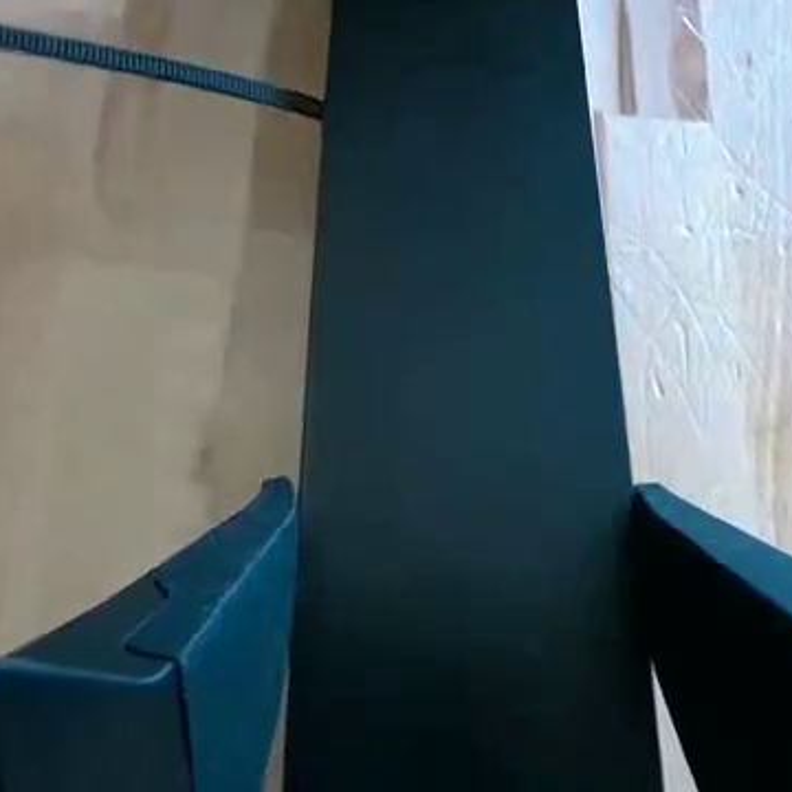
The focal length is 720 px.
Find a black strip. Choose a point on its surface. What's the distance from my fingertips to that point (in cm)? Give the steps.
Where the fingertips would meet: pixel (468, 519), depth ≈ 10.9 cm
Black strip: pixel (471, 683), depth ≈ 8.6 cm
Ahead = object depth - fingertip depth = 8.6 - 10.9 = -2.3 cm
Right of the fingertips ≈ -0.2 cm
Down from the fingertips ≈ 1.6 cm
Total distance = √(ahead² + right² + down²) = √((-2.3)² + (-0.2)² + 1.6²) = 2.8 cm
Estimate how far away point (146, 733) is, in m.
0.052
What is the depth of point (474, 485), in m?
0.098
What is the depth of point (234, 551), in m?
0.080
